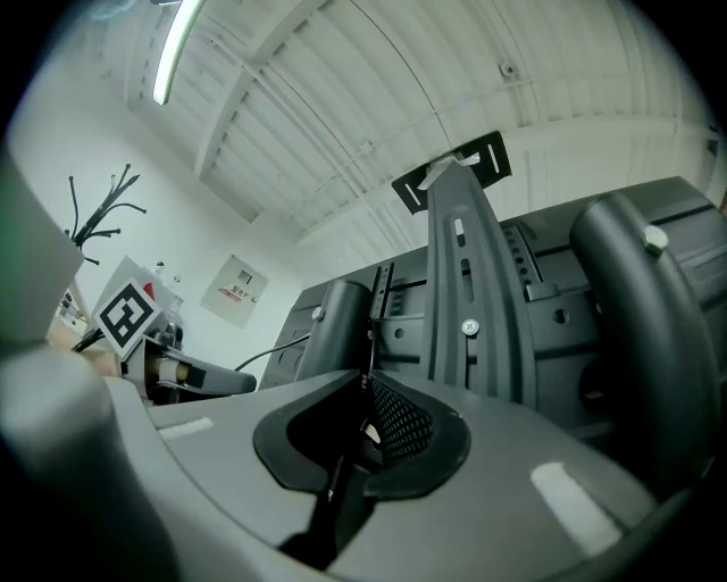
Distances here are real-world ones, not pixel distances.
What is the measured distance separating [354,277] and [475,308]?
36.4 cm

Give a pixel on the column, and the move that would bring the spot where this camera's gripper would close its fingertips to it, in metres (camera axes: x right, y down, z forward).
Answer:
(335,331), offset (-0.019, -0.016, 0.035)

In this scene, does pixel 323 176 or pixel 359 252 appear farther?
pixel 359 252

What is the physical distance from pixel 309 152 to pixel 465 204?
5.505 feet

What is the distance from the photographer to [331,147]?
3.874 ft

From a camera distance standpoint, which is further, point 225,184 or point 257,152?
point 225,184

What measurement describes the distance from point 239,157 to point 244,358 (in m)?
2.073

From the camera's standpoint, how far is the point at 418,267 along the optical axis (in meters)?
0.315

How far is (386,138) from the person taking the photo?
105.9 cm

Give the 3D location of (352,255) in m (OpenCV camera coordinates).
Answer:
(-0.183, -0.455, 2.318)

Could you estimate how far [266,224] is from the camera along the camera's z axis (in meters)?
1.822

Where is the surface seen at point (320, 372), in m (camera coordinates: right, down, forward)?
(-0.035, 0.066, 0.124)

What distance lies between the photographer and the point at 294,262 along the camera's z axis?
2.057m

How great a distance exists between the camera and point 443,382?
0.320ft

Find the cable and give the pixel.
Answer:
[274, 347]

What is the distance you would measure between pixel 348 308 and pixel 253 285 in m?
1.847

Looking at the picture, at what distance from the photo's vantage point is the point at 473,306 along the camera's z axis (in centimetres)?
11.2

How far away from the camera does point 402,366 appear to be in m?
0.132

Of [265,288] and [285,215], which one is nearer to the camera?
[265,288]
